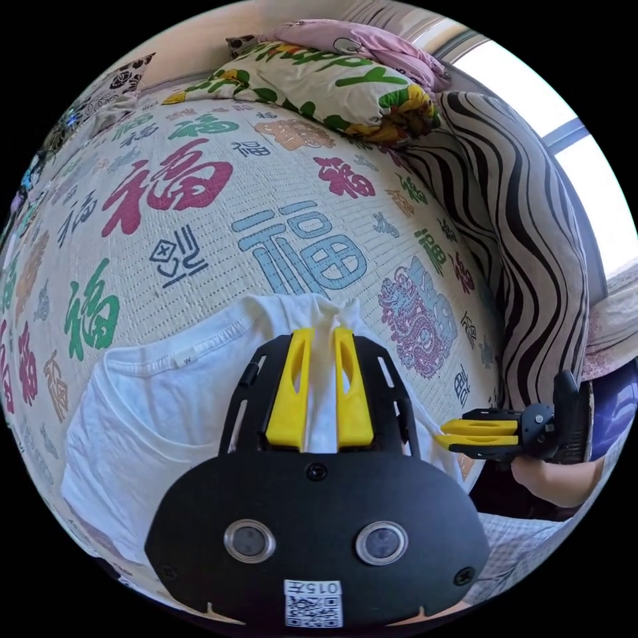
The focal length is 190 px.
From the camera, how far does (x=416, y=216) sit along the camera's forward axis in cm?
38.6

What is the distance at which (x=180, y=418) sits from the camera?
0.135 meters

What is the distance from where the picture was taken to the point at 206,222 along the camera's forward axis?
0.186m

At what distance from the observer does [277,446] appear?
6.0 centimetres

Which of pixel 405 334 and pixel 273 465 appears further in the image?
pixel 405 334

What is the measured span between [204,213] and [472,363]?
573 mm

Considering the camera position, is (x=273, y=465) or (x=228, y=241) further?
(x=228, y=241)

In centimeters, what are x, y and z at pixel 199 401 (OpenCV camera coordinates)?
(-11.9, 7.3, 14.7)

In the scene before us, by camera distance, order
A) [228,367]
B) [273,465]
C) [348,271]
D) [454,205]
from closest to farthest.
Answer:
[273,465] < [228,367] < [348,271] < [454,205]

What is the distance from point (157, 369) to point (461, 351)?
492mm

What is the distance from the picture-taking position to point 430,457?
0.778 feet

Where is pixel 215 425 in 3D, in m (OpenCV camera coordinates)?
(-0.104, 0.097, 0.148)

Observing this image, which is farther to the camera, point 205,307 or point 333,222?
point 333,222

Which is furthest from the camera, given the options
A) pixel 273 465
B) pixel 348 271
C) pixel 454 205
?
pixel 454 205

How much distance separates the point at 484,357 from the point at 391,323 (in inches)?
14.11

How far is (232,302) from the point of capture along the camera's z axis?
0.603 ft

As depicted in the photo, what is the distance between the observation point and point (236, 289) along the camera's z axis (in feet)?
0.619

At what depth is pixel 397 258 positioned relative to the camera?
30.2 centimetres

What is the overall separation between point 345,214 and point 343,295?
0.496ft

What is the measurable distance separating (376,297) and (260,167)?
28.9 centimetres

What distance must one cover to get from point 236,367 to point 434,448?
0.330m

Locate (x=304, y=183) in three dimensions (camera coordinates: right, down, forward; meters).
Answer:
(-0.032, -0.239, 0.263)

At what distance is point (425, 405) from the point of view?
25.5cm
